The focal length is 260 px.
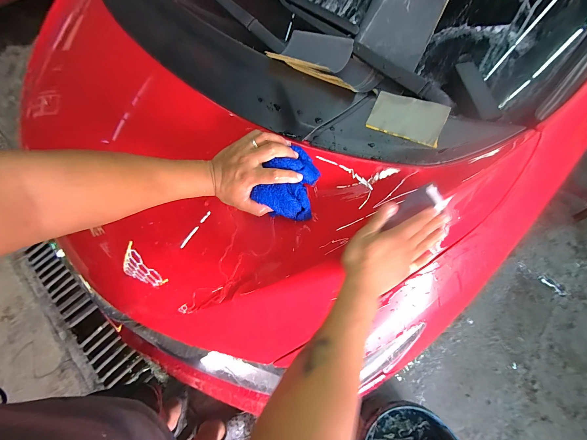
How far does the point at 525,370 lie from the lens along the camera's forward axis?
115.4cm

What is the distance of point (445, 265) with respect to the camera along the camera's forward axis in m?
0.443

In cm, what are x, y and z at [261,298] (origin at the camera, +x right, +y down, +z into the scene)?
(-5.7, 13.9, 45.7)

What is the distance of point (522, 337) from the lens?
119.5 centimetres

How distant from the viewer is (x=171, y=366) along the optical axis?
64.5 centimetres

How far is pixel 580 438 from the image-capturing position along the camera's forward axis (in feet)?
3.437

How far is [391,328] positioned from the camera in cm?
44.4

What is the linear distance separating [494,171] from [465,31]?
0.888ft

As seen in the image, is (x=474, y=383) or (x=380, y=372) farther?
(x=474, y=383)

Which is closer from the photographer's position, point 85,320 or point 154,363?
point 154,363

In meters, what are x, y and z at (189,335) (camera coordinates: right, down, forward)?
(-0.205, 0.229, 0.509)

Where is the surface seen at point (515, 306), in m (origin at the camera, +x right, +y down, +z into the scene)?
(1.067, 0.415, 1.241)

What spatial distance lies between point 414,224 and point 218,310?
37.1 cm

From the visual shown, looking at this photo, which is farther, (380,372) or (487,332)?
(487,332)

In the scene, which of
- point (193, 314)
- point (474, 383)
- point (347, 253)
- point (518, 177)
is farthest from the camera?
point (474, 383)

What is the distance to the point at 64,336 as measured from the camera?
1305 millimetres

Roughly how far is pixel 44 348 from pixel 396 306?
172.6 centimetres

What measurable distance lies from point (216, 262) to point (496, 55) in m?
0.618

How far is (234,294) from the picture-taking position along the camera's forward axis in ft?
1.518

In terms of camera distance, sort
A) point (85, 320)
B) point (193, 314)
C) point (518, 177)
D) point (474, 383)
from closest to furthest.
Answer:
point (518, 177) < point (193, 314) < point (474, 383) < point (85, 320)

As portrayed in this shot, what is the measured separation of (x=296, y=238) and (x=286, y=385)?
225mm

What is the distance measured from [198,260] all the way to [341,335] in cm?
30.4

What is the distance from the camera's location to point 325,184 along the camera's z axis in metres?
0.451
